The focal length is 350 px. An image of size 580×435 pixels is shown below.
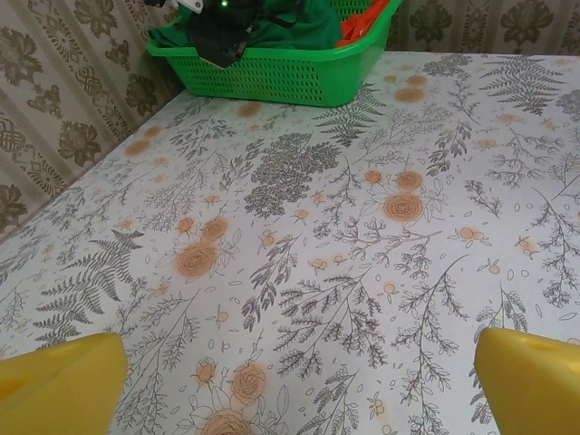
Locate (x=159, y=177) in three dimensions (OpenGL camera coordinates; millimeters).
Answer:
(-181, 55, -475)

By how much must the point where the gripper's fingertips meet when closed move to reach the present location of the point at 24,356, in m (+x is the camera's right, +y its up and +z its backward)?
(-0.062, 0.003, 0.015)

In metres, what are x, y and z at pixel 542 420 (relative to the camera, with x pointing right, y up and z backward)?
(0.051, -0.041, -0.071)

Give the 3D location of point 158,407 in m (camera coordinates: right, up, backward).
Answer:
(-0.105, -0.147, -0.272)

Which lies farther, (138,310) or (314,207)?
(314,207)

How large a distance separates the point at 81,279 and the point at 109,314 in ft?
0.223

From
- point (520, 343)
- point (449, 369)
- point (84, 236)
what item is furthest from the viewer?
point (84, 236)

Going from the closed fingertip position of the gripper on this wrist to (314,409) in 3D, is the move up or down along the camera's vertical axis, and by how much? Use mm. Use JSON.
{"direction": "down", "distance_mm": 102}

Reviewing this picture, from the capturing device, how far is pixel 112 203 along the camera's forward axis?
0.455 metres

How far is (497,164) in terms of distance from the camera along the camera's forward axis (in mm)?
376

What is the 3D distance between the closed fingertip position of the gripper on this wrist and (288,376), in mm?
196

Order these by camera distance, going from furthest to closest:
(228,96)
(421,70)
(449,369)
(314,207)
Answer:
(228,96) > (421,70) > (314,207) > (449,369)

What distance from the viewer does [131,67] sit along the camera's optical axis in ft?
1.920

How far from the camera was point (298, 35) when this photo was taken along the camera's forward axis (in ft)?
1.522

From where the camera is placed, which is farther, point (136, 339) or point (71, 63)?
point (71, 63)

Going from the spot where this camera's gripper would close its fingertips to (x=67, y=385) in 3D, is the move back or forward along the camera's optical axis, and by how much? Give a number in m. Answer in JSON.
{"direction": "back", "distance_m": 0.021}

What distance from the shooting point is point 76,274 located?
15.08 inches

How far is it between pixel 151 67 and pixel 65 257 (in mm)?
377

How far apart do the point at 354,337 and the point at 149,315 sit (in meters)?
0.191

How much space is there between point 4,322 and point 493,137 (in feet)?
1.854

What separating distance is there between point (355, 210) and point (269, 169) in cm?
13.2

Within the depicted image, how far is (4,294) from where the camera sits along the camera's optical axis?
38.3 centimetres

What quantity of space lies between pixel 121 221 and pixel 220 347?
8.83 inches

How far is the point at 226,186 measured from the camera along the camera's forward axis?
437 millimetres

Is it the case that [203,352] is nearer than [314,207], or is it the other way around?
[203,352]

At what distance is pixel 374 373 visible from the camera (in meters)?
0.259

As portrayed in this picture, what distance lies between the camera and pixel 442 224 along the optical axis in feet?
1.108
